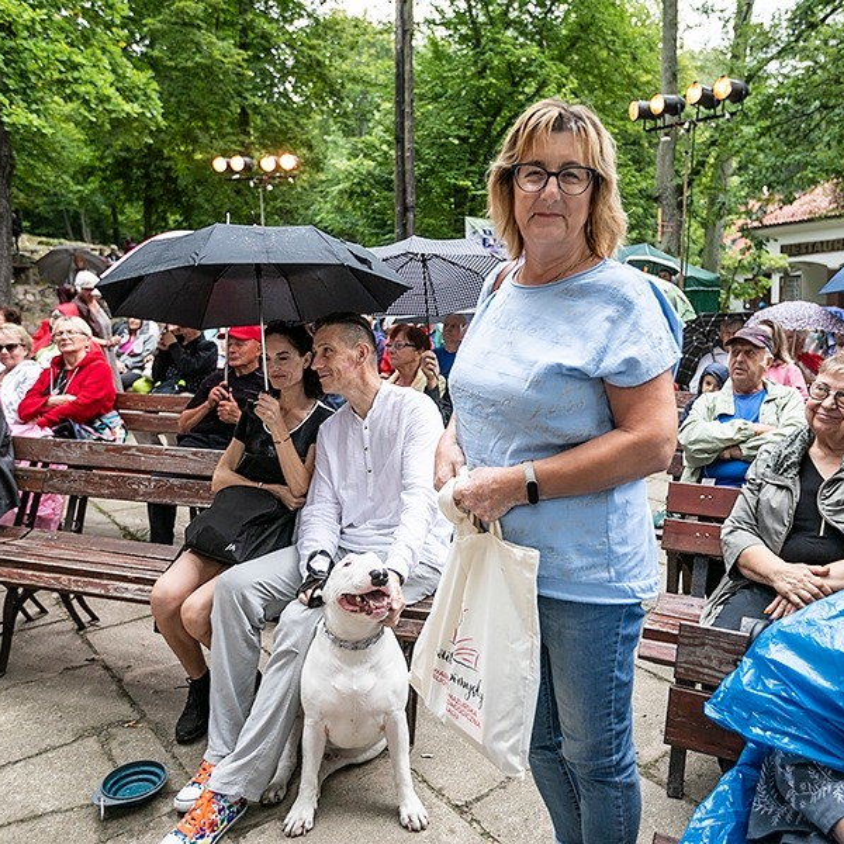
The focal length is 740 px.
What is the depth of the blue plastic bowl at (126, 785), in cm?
265.8
